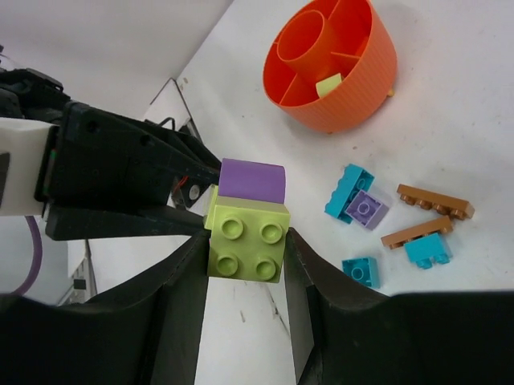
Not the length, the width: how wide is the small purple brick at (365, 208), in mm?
The estimated width of the small purple brick at (365, 208) is 37 millimeters.

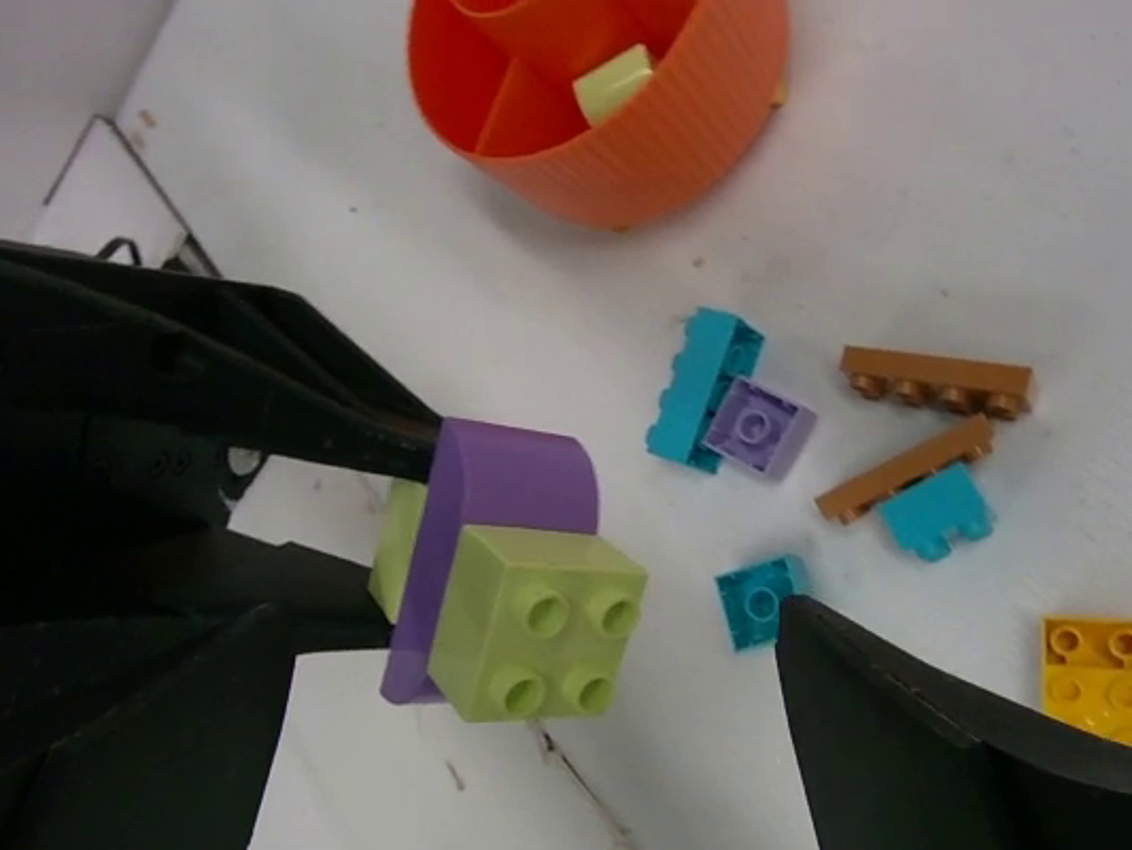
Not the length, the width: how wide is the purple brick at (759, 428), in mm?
The estimated width of the purple brick at (759, 428) is 36 millimeters.

